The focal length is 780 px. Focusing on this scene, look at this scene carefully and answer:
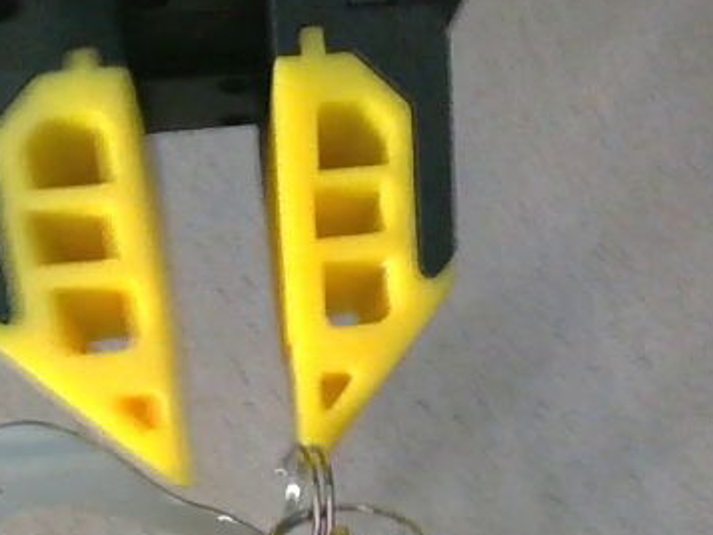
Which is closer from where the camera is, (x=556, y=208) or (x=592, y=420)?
(x=592, y=420)

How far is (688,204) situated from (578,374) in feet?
0.64

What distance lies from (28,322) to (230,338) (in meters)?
0.30

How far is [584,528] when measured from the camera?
0.40 m

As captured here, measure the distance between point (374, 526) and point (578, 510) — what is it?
114mm

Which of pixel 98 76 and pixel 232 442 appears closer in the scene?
pixel 98 76

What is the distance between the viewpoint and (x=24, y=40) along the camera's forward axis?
0.356 ft

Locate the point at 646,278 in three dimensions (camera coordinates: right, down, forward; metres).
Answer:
(0.191, 0.008, 0.518)

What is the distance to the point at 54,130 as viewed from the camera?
109 millimetres

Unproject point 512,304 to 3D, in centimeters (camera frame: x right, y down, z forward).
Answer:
(9.3, 2.2, 47.1)

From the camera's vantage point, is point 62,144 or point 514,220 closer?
point 62,144

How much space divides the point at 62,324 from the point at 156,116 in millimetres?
61

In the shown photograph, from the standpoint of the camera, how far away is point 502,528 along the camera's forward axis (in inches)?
15.28

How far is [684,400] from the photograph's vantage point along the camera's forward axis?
470 millimetres

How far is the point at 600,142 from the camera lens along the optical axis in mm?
582

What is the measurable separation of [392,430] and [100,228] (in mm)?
306

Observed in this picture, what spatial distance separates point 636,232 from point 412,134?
1.512ft

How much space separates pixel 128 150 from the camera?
4.30 inches

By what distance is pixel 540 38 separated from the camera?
633 mm

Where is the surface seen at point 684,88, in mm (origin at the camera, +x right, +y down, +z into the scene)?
(271, -148, 656)

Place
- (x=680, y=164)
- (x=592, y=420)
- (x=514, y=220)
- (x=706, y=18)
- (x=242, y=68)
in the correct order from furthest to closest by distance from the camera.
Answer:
1. (x=706, y=18)
2. (x=680, y=164)
3. (x=514, y=220)
4. (x=592, y=420)
5. (x=242, y=68)

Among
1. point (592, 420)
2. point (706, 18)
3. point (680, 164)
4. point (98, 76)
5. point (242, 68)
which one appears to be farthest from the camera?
point (706, 18)

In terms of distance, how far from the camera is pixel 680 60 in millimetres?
678
